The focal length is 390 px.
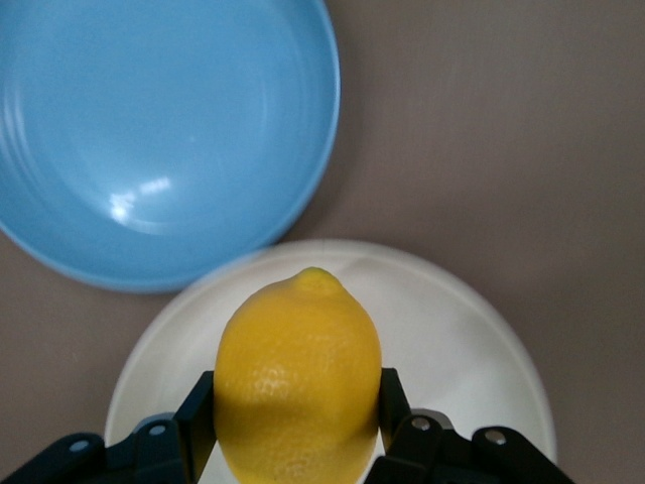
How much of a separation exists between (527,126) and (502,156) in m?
0.022

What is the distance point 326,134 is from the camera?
19.9 cm

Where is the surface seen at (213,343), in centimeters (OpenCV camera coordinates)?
(-6.0, 5.4, 21.0)

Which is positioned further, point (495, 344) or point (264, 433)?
point (495, 344)

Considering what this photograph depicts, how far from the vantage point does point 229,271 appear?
191 millimetres

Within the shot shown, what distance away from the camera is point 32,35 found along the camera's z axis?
0.658 ft

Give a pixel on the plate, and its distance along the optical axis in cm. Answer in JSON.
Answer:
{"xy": [453, 333], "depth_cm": 19.6}

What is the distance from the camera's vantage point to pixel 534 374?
218mm

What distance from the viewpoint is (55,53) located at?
0.205 meters

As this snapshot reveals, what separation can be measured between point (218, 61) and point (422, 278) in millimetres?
158

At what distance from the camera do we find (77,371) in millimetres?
225

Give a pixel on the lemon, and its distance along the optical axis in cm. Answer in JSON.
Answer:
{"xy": [299, 378], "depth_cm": 11.7}

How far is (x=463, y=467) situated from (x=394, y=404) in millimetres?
29

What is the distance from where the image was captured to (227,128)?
0.211 m

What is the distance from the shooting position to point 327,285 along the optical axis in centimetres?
13.9

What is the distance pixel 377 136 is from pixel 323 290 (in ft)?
0.371

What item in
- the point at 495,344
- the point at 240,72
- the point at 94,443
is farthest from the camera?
the point at 240,72

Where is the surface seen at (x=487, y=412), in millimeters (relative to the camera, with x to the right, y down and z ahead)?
(84, 87, 200)
